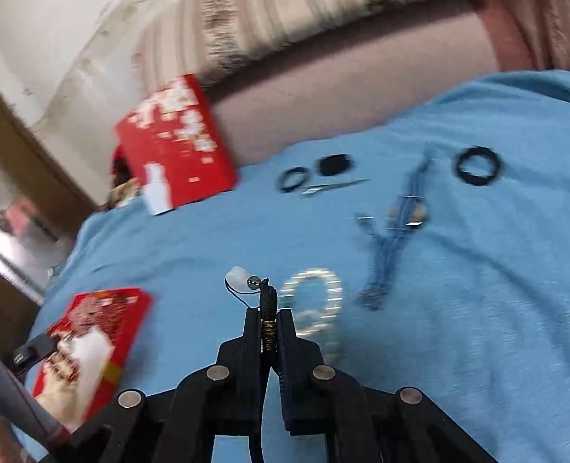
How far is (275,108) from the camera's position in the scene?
1.639 ft

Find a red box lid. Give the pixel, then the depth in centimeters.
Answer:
(177, 142), 49.1 centimeters

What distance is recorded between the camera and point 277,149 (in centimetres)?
55.0

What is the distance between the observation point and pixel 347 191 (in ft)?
1.138

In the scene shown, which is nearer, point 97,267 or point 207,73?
point 207,73

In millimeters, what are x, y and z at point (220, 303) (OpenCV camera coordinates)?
(-74, 84, 316)

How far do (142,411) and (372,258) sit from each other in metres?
0.241

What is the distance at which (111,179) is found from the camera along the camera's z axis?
116.3 cm

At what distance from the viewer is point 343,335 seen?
22.5 centimetres

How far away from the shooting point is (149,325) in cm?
35.1

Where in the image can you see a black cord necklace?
[267,331]

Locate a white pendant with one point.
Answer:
[239, 278]

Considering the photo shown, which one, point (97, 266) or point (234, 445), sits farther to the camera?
point (97, 266)

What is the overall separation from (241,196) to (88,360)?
15.27 inches

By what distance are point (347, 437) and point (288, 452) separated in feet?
0.557

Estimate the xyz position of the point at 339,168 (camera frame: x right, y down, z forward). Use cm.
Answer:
(7.5, -8.6, 37.5)

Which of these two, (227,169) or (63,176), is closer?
(227,169)

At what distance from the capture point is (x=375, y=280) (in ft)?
0.802

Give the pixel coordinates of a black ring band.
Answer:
(478, 166)

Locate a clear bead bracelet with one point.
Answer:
[315, 303]

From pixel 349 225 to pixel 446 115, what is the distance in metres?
0.248

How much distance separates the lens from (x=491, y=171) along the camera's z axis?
0.242 meters
